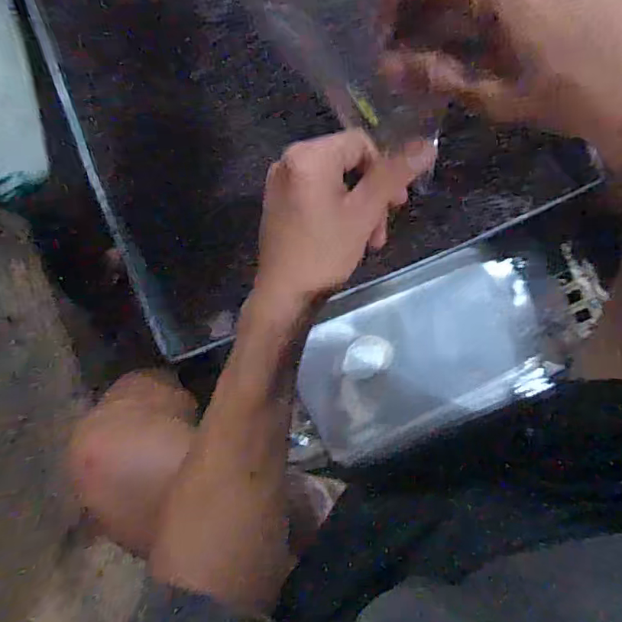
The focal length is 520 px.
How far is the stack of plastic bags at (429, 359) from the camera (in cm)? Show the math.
Opposite edges: (300, 397), (561, 296)
Physical size ≈ 26.1 cm
Size in the image = √((561 − 300)² + (397 − 296)²) = 280 px
Depth = focal length × physical size / size in the image = 520 × 26.1 / 280 = 48.5 cm
